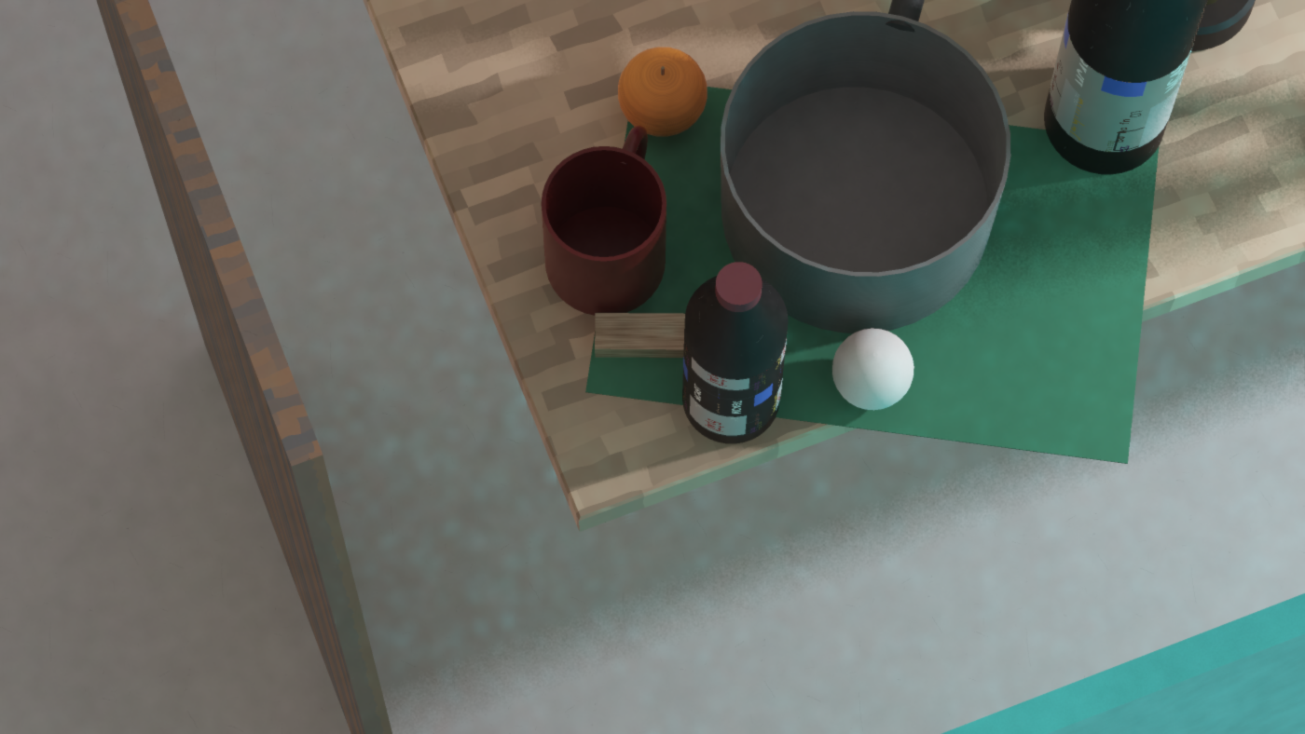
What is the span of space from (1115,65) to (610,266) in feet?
1.210

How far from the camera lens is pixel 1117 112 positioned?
2498mm

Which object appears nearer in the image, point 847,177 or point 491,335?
point 847,177

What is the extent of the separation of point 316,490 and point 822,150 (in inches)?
21.80

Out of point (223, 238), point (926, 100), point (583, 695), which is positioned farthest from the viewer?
point (583, 695)

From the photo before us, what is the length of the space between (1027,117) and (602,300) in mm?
346

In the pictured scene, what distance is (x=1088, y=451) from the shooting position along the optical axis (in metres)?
2.522

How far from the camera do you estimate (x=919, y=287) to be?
2.486 metres

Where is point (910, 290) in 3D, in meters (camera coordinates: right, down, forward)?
(0.178, -0.053, 2.485)

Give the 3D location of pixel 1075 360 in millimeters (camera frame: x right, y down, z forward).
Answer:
(298, -4, 2546)

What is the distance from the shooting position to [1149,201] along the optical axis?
2.590 metres

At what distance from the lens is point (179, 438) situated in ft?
11.039

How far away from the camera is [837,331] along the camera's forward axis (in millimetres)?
2552

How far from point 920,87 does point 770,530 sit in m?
0.828

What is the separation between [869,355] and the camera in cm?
248.7

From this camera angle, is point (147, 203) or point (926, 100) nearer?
point (926, 100)

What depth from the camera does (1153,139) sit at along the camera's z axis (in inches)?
101.00
